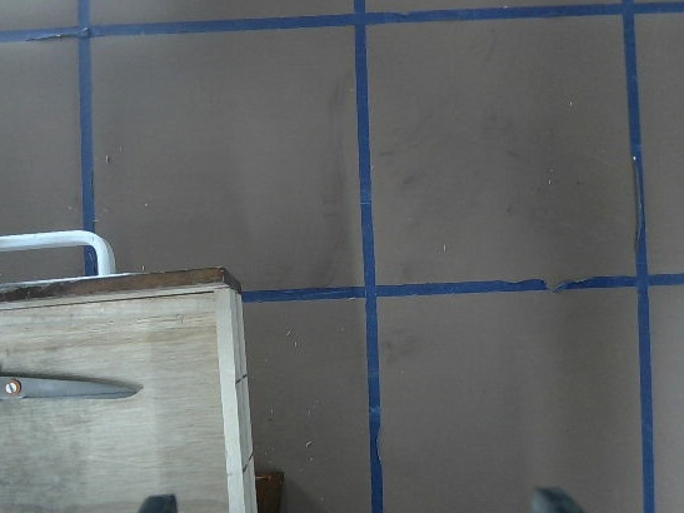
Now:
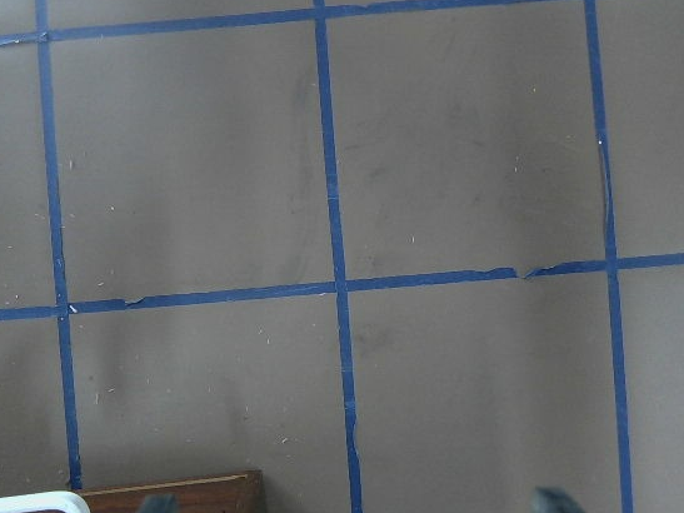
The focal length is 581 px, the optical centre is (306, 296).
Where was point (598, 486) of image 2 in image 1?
[621, 502]
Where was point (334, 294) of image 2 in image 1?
[363, 299]
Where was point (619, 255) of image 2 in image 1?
[650, 272]
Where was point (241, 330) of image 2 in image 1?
[269, 332]
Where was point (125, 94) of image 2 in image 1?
[163, 92]
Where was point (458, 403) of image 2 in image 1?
[483, 413]
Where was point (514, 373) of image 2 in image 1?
[541, 385]
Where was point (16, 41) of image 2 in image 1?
[57, 35]
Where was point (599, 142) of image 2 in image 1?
[634, 157]
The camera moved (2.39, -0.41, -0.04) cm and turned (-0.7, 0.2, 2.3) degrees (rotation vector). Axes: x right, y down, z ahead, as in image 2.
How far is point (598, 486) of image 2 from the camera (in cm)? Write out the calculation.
Same point in image 1: (621, 502)
Lens distortion: small
With the camera's turn undone = (621, 502) rotated by (0.7, -0.2, -2.3) degrees = (625, 481)
Parallax in x = 625 - 598 = 27 px
Pixels from centre = 625 - 306 = 319 px
Depth = (focal length * move right - pixels from centre * move ahead) / parallax = (581 * 2.39 - 319 * (-0.04)) / 27 = (1388.59 - (-12.76)) / 27 = 1401.35 / 27 = 51.9 cm
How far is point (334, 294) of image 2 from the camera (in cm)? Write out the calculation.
Same point in image 1: (363, 299)
Lens distortion: small
With the camera's turn undone = (363, 299) rotated by (0.7, -0.2, -2.3) degrees = (361, 290)
Parallax in x = 361 - 334 = 27 px
Pixels from centre = 361 - 306 = 55 px
Depth = (focal length * move right - pixels from centre * move ahead) / parallax = (581 * 2.39 - 55 * (-0.04)) / 27 = (1388.59 - (-2.2)) / 27 = 1390.79 / 27 = 51.5 cm
